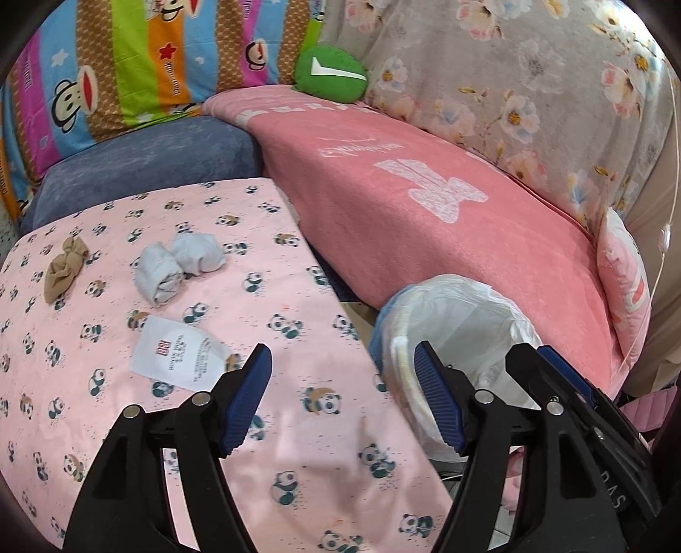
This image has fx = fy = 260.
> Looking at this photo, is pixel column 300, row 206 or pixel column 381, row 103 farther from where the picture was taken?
Pixel column 381, row 103 is further.
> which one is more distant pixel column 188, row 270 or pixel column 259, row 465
That's pixel column 188, row 270.
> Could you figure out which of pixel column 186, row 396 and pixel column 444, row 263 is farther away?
Pixel column 444, row 263 is deeper.
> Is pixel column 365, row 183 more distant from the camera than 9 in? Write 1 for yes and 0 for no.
1
